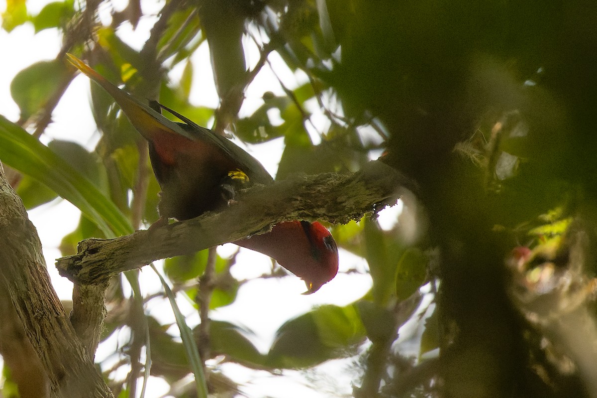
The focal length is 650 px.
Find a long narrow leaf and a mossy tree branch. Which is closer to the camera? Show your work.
Long narrow leaf: at (187, 340), depth ≈ 43.7 cm
Mossy tree branch: at (240, 220), depth ≈ 39.3 cm
Compare the depths: 39.3 < 43.7
Closer: mossy tree branch
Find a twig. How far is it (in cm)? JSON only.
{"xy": [205, 304], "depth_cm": 54.4}
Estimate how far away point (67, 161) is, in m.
0.449
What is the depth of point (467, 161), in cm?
20.9
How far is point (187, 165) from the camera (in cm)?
50.5
